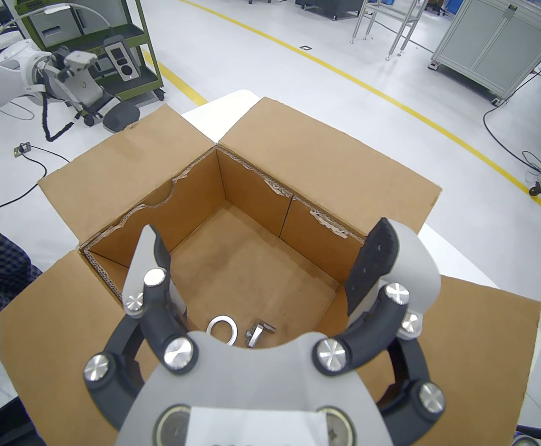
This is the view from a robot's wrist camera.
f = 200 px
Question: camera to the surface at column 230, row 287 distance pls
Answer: Approximately 363 mm

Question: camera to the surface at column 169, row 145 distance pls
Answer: Approximately 310 mm

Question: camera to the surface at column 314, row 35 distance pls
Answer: Approximately 2528 mm

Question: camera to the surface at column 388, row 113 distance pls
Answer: Approximately 1756 mm

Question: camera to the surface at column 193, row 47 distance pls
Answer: Approximately 2098 mm

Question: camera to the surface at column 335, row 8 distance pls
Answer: Approximately 2806 mm

